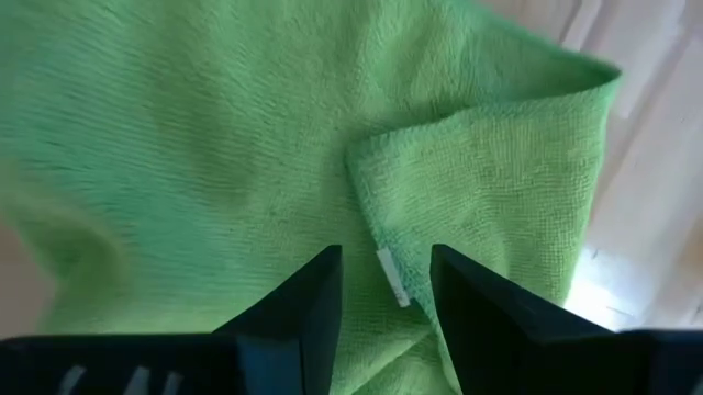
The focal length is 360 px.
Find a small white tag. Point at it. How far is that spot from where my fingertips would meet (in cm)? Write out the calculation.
Where the fingertips would meet: at (389, 259), depth ≈ 10.9 cm
Small white tag: at (391, 279), depth ≈ 14.0 cm
Ahead = object depth - fingertip depth = 14.0 - 10.9 = 3.1 cm
Right of the fingertips ≈ 0.4 cm
Down from the fingertips ≈ 1.3 cm
Total distance = sqrt(ahead^2 + right^2 + down^2) = sqrt(3.1^2 + 0.4^2 + 1.3^2) = 3.4 cm
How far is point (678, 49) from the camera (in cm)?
16.1
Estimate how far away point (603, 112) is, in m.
0.15
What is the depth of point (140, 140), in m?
0.11
